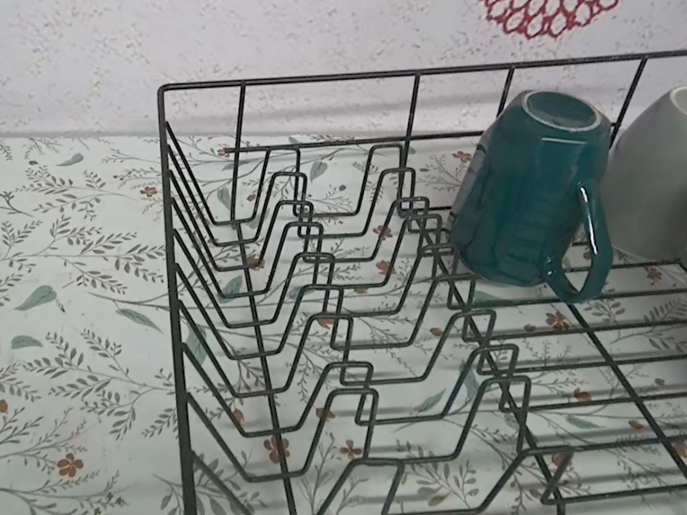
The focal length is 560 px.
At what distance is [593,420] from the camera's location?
40.1 centimetres

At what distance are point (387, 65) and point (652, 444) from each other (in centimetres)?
37.0

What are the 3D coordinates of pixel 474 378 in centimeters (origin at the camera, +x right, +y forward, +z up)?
(8.1, 40.7, -7.5)

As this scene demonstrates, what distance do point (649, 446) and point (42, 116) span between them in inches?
22.12

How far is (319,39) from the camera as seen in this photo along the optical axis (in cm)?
54.3

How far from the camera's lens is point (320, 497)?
0.334 meters

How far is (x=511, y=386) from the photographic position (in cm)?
41.0

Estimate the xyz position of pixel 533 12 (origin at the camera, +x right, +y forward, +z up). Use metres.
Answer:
(0.174, 0.581, 0.223)

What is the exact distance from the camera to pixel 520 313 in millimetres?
454

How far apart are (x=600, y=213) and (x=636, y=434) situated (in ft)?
0.425

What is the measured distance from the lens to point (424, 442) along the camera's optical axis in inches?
14.56

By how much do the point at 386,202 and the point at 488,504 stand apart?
0.821ft

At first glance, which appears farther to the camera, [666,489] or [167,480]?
[666,489]

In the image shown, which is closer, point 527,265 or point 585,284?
point 585,284

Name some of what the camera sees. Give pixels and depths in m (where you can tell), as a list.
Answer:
- black wire dish rack (330, 339)
- grey mug (683, 176): 0.434 m
- dark teal mug (527, 197): 0.400 m

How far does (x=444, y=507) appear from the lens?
1.131 feet

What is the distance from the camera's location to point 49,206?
45.3 cm

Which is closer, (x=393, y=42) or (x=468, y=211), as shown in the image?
(x=468, y=211)
